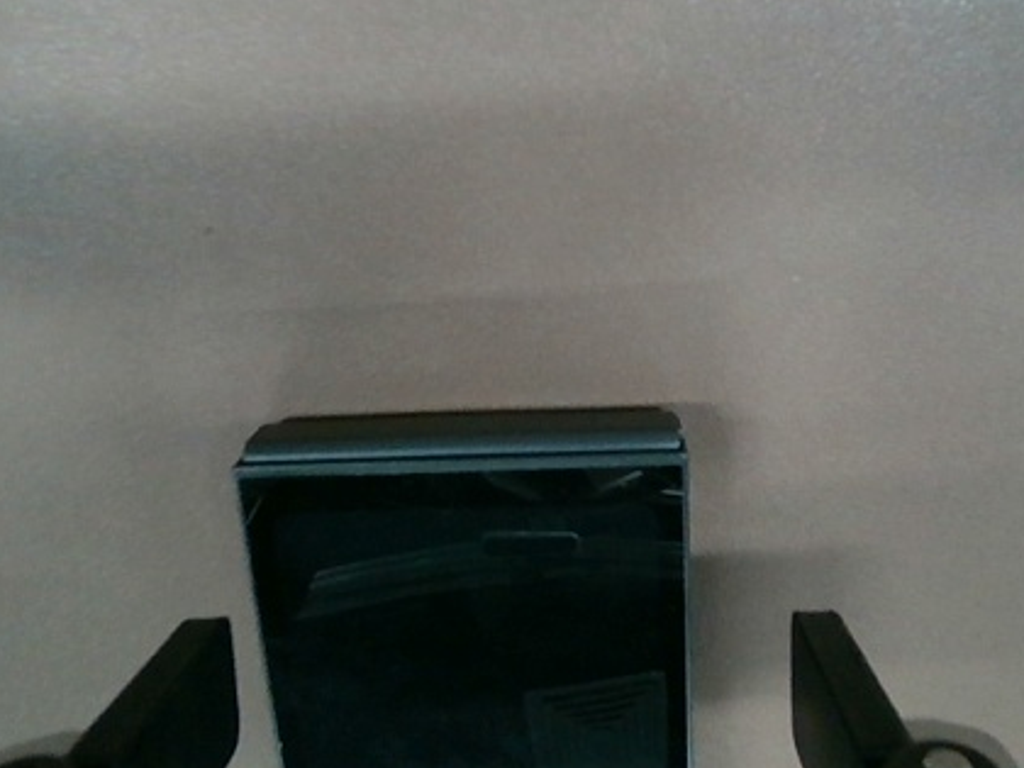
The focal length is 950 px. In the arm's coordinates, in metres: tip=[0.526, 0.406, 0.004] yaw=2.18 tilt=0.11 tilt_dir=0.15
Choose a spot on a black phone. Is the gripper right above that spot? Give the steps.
Black phone: at (462, 652)
Where the gripper would land: (514, 632)
Offset right in the image: about -0.007 m
Offset up in the image: about 0.005 m (measured in the arm's xy plane; from this camera angle, the point appears below the landing spot)
Image right, in the arm's axes = (cos(yaw), sin(yaw)) = (cos(2.18), sin(2.18)) = (-0.572, 0.820)
Image up, in the arm's axes = (-sin(yaw), cos(yaw)) = (-0.820, -0.572)
Move = offset right * image right + offset up * image up = -0.007 * (-0.572, 0.820) + 0.005 * (-0.820, -0.572) = (0.000, -0.009) m
Target = tip + move = (0.526, 0.406) + (0.000, -0.009) = (0.526, 0.397) m
Length of the move = sqrt(0.000^2 + (-0.009)^2) = 0.009 m
Lined up (within 0.02 m)? 0.009 < 0.02, so yes
